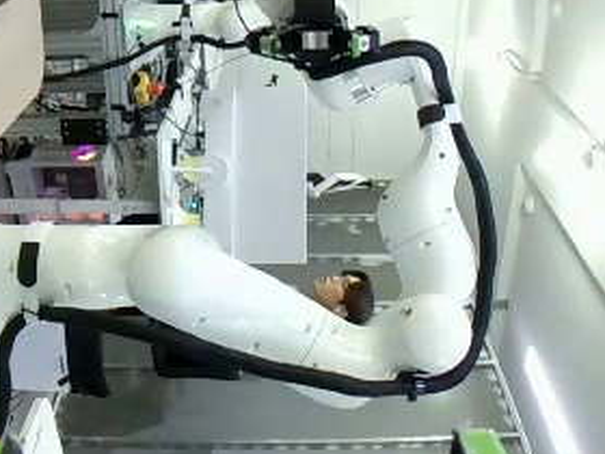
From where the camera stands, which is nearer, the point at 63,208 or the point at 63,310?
the point at 63,310

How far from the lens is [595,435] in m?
3.203

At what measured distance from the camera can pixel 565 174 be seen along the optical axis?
3.599 meters

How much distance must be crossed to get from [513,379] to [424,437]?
2.252ft

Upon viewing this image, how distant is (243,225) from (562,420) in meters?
1.980

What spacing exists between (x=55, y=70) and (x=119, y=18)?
294 mm

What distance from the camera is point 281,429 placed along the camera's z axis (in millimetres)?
3856

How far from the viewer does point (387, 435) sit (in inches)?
150.72

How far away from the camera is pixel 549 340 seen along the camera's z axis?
12.623ft

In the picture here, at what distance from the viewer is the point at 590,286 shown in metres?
3.326

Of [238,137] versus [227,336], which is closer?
[227,336]

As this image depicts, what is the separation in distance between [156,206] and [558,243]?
2.094m

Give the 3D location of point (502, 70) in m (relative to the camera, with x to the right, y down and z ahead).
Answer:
(1.206, -0.944, 4.566)

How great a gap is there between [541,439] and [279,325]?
3203 millimetres

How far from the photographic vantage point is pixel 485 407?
13.309 ft

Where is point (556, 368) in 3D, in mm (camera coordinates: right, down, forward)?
(1262, 704, 3723)

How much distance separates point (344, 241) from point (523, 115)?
172.5cm

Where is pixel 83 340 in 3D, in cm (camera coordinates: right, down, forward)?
(-71.4, 37.0, 247.0)

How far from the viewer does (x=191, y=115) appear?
2610mm

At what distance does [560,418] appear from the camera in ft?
11.754

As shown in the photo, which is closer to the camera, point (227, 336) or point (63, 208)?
point (227, 336)
